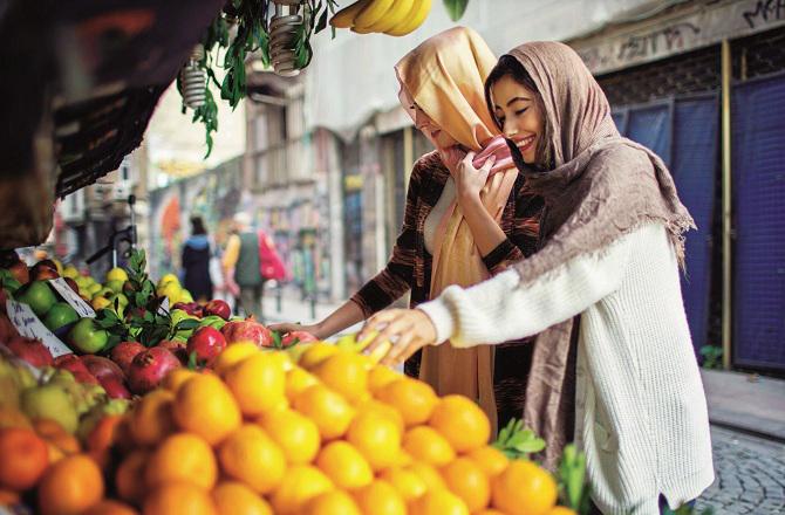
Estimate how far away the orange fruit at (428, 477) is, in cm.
107.8
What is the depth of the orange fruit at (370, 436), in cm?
110.0
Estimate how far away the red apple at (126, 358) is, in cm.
185.9
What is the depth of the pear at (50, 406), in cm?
111.7
